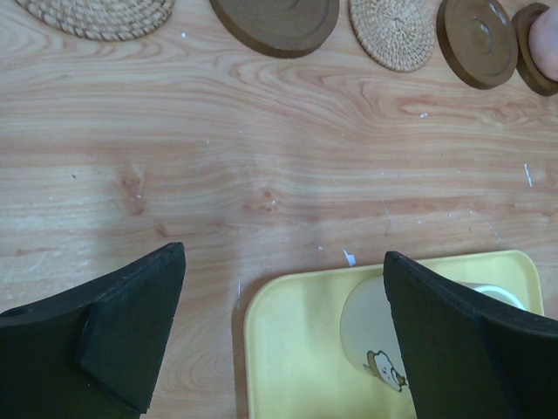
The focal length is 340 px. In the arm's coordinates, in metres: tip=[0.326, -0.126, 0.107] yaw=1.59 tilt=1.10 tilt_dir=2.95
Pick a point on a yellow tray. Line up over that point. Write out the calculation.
Yellow tray: pixel (301, 375)
Going straight down, the gripper lands at: (232, 262)
Offset right in the picture ≈ 0.054 m
Offset up in the picture ≈ -0.079 m
Picture right, in the arm's axes = (cos(yaw), sin(yaw)) = (cos(1.59), sin(1.59)) = (-0.019, 1.000)
Picture up, in the arm's axes = (-sin(yaw), cos(yaw)) = (-1.000, -0.019)
Move = offset right × picture right + offset up × picture up = 0.054 × (-0.019, 1.000) + (-0.079) × (-1.000, -0.019) = (0.078, 0.056) m
Target = tip + move = (0.326, -0.126) + (0.078, 0.056) = (0.404, -0.070) m
Length of the move = √(0.078² + 0.056²) = 0.096 m
Already lined up (within 0.02 m)? 0.096 ≥ 0.02, so no
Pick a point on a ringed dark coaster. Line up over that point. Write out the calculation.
Ringed dark coaster: pixel (277, 28)
Going straight down, the gripper lands at: (232, 262)
Offset right in the picture ≈ 0.021 m
Offset up in the picture ≈ 0.177 m
Picture right, in the arm's axes = (cos(yaw), sin(yaw)) = (cos(1.59), sin(1.59)) = (-0.019, 1.000)
Picture up, in the arm's axes = (-sin(yaw), cos(yaw)) = (-1.000, -0.019)
Move = offset right × picture right + offset up × picture up = 0.021 × (-0.019, 1.000) + 0.177 × (-1.000, -0.019) = (-0.177, 0.018) m
Target = tip + move = (0.326, -0.126) + (-0.177, 0.018) = (0.149, -0.108) m
Length of the move = √((-0.177)² + 0.018²) = 0.178 m
Already lined up (within 0.02 m)? 0.178 ≥ 0.02, so no
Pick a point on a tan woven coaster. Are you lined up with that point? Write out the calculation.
Tan woven coaster: pixel (394, 30)
Going straight down, the gripper lands at: (232, 262)
Offset right in the picture ≈ 0.137 m
Offset up in the picture ≈ 0.216 m
Picture right, in the arm's axes = (cos(yaw), sin(yaw)) = (cos(1.59), sin(1.59)) = (-0.019, 1.000)
Picture up, in the arm's axes = (-sin(yaw), cos(yaw)) = (-1.000, -0.019)
Move = offset right × picture right + offset up × picture up = 0.137 × (-0.019, 1.000) + 0.216 × (-1.000, -0.019) = (-0.219, 0.133) m
Target = tip + move = (0.326, -0.126) + (-0.219, 0.133) = (0.107, 0.007) m
Length of the move = √((-0.219)² + 0.133²) = 0.256 m
Lined up (within 0.02 m)? 0.256 ≥ 0.02, so no
